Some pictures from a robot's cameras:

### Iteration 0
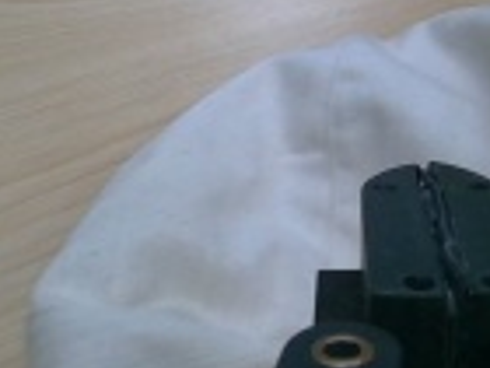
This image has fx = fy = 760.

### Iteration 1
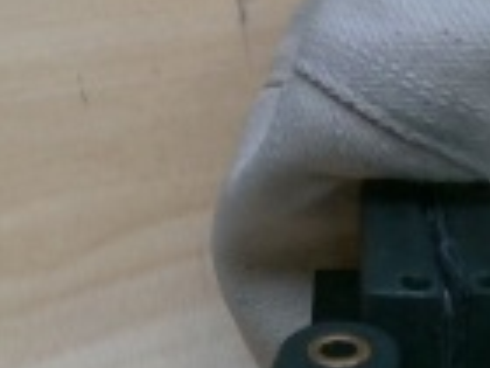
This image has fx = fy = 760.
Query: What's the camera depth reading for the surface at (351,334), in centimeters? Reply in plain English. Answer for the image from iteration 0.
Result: The surface at (351,334) has a depth from the camera of 7.5 centimetres.
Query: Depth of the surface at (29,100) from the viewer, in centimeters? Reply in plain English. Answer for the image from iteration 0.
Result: Relative to the camera, the surface at (29,100) sits at a depth of 32.0 centimetres.
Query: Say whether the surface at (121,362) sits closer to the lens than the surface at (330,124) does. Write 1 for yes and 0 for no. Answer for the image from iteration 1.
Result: 0
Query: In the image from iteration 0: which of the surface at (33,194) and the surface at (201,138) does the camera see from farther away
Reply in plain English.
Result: Depth comparison of the surface at (33,194) and the surface at (201,138): the farther is the surface at (33,194).
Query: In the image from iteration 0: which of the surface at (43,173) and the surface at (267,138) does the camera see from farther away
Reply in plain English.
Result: Ranking the surface at (43,173) and the surface at (267,138) by depth, the farther comes out as the surface at (43,173).
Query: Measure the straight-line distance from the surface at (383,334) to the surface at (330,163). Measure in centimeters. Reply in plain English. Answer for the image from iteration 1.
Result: Taking depth into account, the surface at (383,334) and the surface at (330,163) are 3.4 centimetres apart.
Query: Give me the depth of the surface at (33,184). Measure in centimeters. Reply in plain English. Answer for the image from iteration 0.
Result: As far as I can tell, the surface at (33,184) is 29.2 centimetres from the camera.
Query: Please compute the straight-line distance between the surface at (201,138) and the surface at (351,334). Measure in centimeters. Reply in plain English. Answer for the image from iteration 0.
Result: The direct distance between the surface at (201,138) and the surface at (351,334) works out to 18.0 centimetres.
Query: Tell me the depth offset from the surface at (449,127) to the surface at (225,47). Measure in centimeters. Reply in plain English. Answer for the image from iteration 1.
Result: The distance from the camera to the surface at (225,47) minus the distance to the surface at (449,127) comes out to 10.4 centimetres.
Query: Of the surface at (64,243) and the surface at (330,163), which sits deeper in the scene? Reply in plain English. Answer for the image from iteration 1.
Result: Of the surface at (64,243) and the surface at (330,163), the more distant from the viewpoint is the surface at (64,243).
